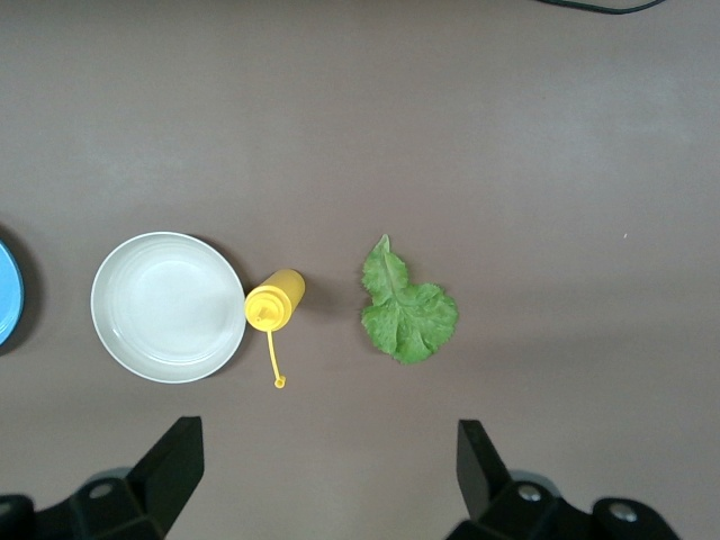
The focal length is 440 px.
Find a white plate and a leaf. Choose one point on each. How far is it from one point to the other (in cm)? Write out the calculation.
White plate: at (169, 297), depth ≈ 57.2 cm
Leaf: at (411, 320), depth ≈ 57.0 cm
Gap across the image ≈ 32.0 cm
Depth gap = 57.2 − 57.0 = 0.2 cm
Total distance = √(gap across the image² + depth gap²) = √(32.0² + 0.2²) = 32.0 cm
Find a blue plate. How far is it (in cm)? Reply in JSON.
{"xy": [11, 281], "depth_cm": 55.9}
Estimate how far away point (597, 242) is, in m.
0.57
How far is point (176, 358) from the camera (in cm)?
58.1
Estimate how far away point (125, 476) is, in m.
0.11
